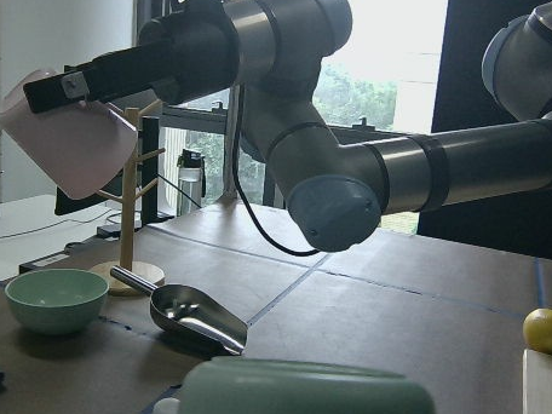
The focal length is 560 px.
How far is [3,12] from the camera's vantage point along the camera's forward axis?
2.208 metres

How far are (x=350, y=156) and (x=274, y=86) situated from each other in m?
0.097

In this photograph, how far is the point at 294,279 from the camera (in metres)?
1.052

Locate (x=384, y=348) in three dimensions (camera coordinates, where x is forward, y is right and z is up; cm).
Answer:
(81.6, 15.3, -19.9)

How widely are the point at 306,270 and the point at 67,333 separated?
1.621ft

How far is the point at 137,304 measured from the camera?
2.847 feet

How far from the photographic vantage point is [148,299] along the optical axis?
0.889 metres

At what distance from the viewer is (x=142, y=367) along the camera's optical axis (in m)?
0.692

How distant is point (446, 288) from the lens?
1.077 metres

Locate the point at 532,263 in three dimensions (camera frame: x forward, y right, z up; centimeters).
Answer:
(128.5, 56.7, -12.4)

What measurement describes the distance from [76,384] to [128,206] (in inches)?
12.90

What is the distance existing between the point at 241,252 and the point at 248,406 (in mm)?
1072

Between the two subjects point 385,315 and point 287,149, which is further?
point 385,315

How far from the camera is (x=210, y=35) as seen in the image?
0.443 metres

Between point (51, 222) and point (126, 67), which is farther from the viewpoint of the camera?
point (51, 222)

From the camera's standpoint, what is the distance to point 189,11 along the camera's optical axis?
445 mm

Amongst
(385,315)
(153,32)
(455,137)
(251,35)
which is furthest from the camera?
(385,315)

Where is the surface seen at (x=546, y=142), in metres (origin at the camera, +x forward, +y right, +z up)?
(0.574, 0.270, 0.065)

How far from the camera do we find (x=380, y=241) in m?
1.348

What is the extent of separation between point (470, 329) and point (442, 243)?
489mm

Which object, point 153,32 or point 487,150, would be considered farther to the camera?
point 487,150

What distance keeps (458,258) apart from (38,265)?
2.897ft

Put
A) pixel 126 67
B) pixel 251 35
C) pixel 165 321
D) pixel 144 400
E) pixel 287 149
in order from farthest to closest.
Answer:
pixel 165 321 > pixel 144 400 > pixel 287 149 > pixel 251 35 > pixel 126 67
